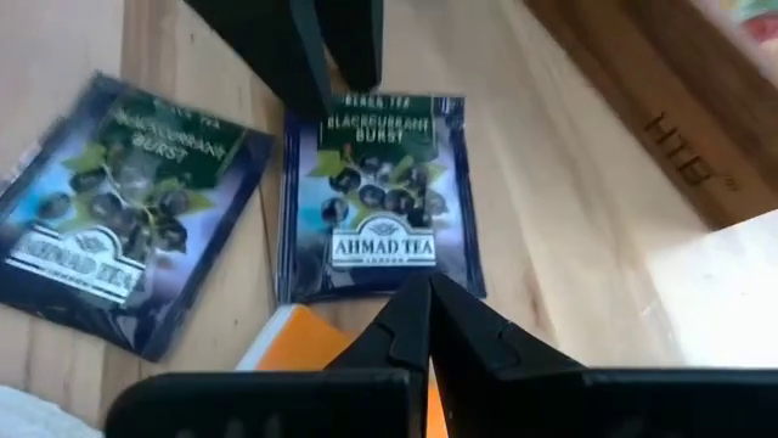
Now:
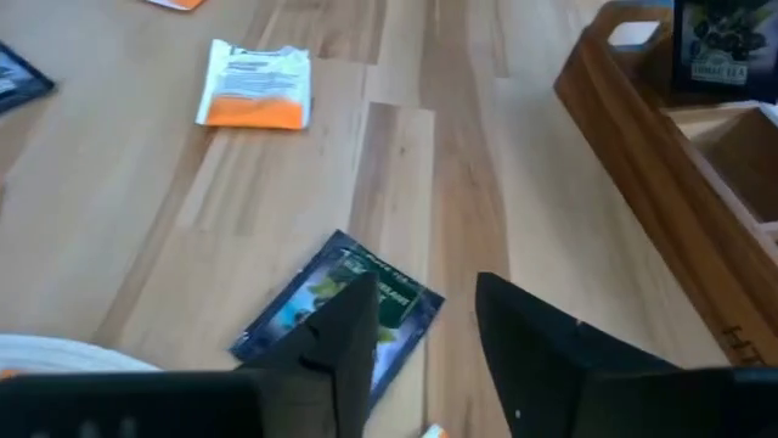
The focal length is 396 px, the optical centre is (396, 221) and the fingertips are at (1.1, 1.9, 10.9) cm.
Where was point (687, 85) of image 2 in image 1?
out of view
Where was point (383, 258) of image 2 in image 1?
[182, 102]
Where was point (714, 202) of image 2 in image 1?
out of view
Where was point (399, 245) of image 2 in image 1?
[204, 82]
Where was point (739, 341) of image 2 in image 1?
[664, 132]
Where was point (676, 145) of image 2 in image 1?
out of view
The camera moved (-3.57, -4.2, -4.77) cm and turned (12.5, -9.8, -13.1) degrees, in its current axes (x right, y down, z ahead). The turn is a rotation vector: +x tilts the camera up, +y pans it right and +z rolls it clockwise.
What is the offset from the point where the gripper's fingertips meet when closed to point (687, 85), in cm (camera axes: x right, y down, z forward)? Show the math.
Same point in image 1: out of view, so can't triangulate
Estimated depth: about 24.5 cm
Right of the camera: about 18.2 cm
Down from the camera: about -8.5 cm
From the fingertips = (right, down, depth) - fingertips = (18.2, -8.5, 24.5) - (1.1, 1.9, 10.9) = (17.1, -10.4, 13.6) cm
Between the fingers? no
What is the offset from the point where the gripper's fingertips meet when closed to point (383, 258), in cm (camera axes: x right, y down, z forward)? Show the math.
Same point in image 1: (182, 102)
Lens distortion: small
With the camera's turn undone = (182, 102) rotated by (-12.5, 9.8, 13.1) degrees = (289, 163)
Disparity in y = 163 - 258 = -95 px
Pixels from centre = 163 - 221 = -58 px
Depth = (focal length * move down - pixels from centre * move ahead) / disparity = (396 * (-4.2) - (-58) * (-4.77)) / (-95) = (-1663.2 - 276.66) / (-95) = -1939.86 / (-95) = 20.4 cm
Right of the camera = (x - centre x) * depth / focal length = (383 - 396) * 20.4 / 396 = -0.7 cm
Down from the camera = (y - centre y) * depth / focal length = (258 - 221) * 20.4 / 396 = 1.9 cm
From the fingertips = (right, down, depth) - fingertips = (-0.7, 1.9, 20.4) - (1.1, 1.9, 10.9) = (-1.8, 0.0, 9.5) cm
Between the fingers? no
